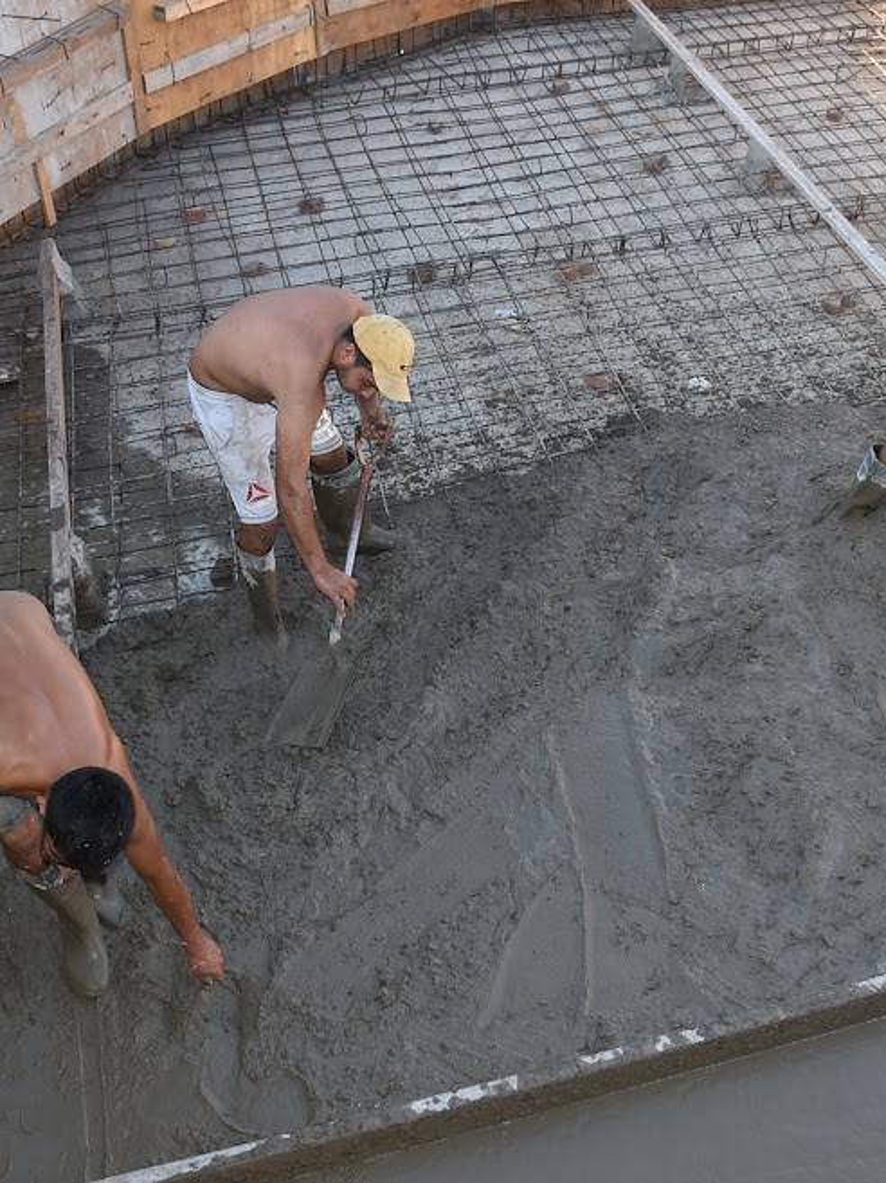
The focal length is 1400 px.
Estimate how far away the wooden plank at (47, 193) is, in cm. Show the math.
Edges: (39, 158), (51, 227)
Real span ≈ 30.7 cm
Apparent span = √((51 - 39)² + (227 - 158)²) = 70 px
Depth = focal length · real span / apparent span = 1400 · 30.7 / 70 = 614.0 cm
